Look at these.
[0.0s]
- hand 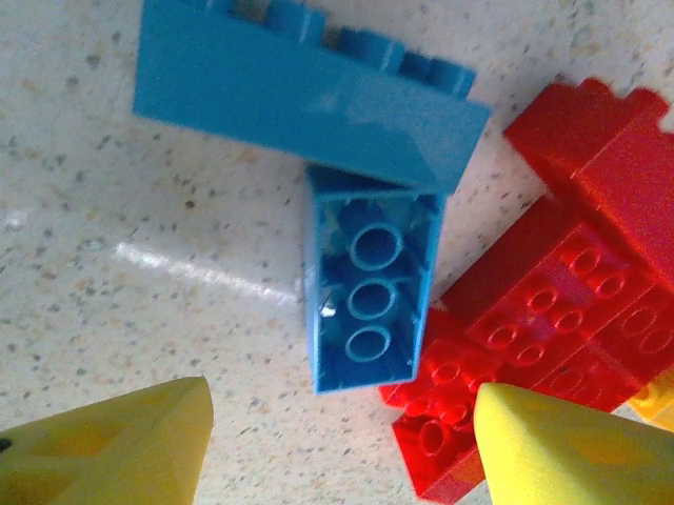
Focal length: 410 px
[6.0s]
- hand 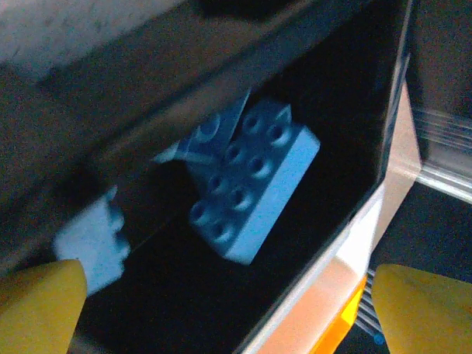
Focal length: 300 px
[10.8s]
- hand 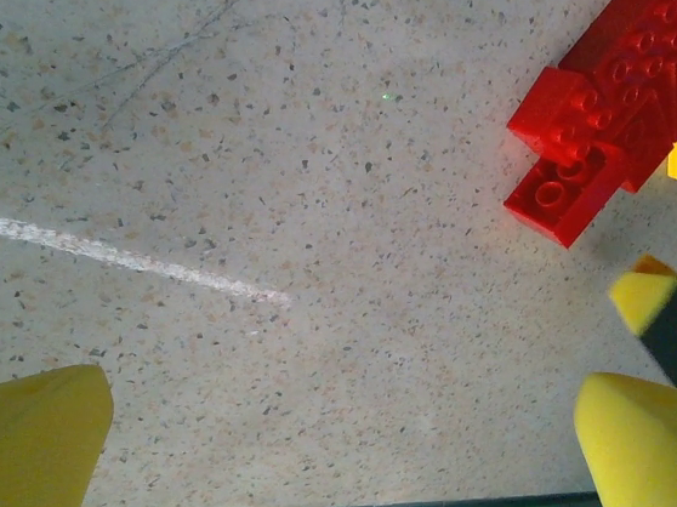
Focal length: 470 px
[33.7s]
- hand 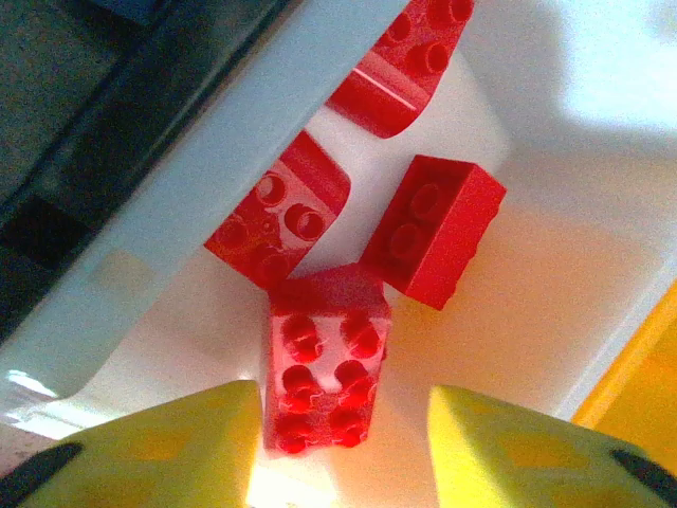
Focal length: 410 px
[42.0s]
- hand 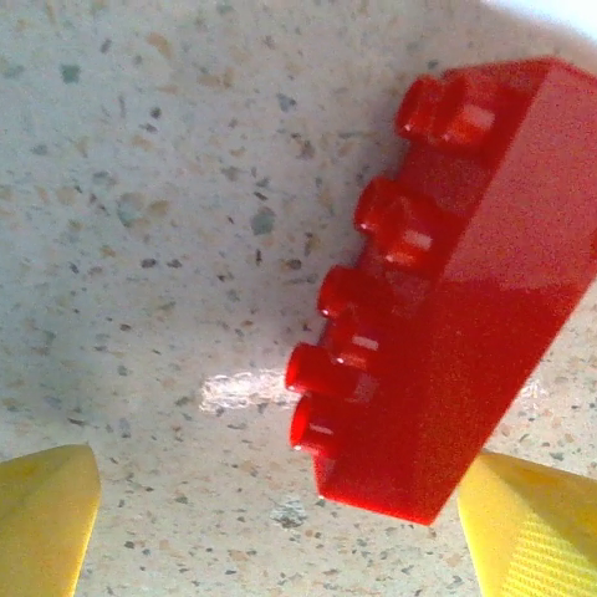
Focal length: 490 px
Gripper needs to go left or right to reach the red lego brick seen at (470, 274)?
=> right
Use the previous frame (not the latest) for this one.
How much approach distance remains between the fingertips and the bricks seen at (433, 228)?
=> approximately 0.051 meters
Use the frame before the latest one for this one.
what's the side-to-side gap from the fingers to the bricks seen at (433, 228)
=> right by 0.027 meters
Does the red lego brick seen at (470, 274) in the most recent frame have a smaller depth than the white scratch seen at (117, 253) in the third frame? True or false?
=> true
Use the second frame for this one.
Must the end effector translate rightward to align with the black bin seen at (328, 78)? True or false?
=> true
